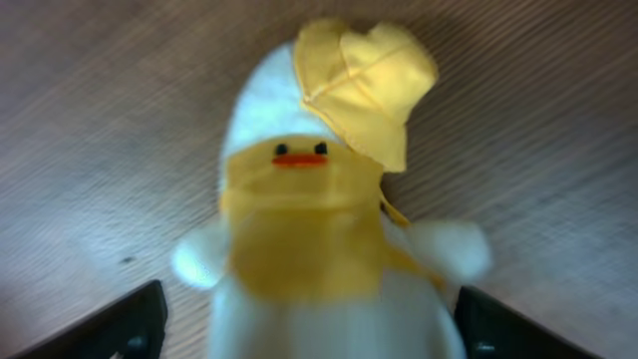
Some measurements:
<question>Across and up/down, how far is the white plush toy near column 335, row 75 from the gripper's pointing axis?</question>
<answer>0.006 m right, 0.058 m up</answer>
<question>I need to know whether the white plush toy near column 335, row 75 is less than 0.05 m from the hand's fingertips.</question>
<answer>No</answer>
